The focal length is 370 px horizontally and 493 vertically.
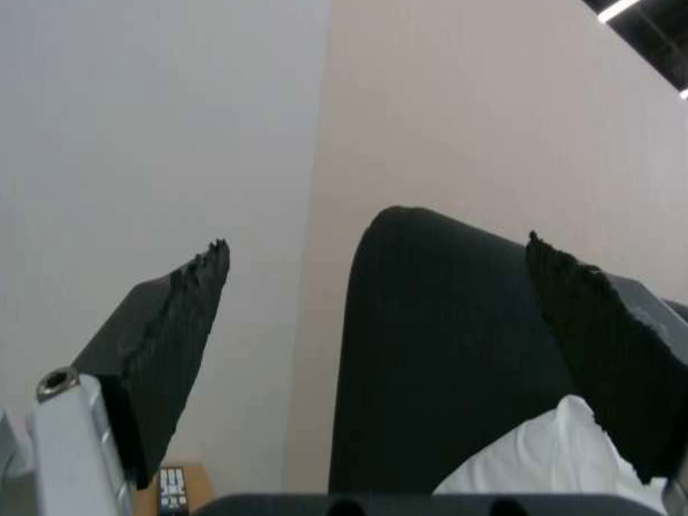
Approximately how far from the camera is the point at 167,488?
0.657m

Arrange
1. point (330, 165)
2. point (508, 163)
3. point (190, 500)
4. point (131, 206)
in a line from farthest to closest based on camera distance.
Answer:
point (508, 163) → point (330, 165) → point (131, 206) → point (190, 500)

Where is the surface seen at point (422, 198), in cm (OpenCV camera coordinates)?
(25.6, -14.5, 118.7)

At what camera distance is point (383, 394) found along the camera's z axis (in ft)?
1.360

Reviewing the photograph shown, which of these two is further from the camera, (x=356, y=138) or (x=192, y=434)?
(x=356, y=138)

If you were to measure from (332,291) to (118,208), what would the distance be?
545mm

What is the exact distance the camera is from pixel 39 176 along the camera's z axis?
2.489 ft

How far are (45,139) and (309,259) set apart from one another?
0.611 metres

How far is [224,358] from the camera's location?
0.907 metres

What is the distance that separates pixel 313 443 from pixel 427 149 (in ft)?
2.546

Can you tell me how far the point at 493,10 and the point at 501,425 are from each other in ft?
4.305

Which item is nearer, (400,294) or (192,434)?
(400,294)

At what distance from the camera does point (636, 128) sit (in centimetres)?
183.6

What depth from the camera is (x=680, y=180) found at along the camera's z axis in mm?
2069

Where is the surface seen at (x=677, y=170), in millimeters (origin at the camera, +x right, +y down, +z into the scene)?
(1897, -376, 2045)

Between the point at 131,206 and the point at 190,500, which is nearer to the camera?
the point at 190,500

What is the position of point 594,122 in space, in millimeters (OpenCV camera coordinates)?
(1155, -468, 1661)

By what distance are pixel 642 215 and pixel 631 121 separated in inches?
14.50

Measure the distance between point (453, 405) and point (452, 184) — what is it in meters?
0.920

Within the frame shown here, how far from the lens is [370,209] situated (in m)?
1.106

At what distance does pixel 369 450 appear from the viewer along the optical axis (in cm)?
40.7

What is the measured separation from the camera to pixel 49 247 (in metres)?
0.761

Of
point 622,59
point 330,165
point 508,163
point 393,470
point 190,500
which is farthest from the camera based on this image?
point 622,59
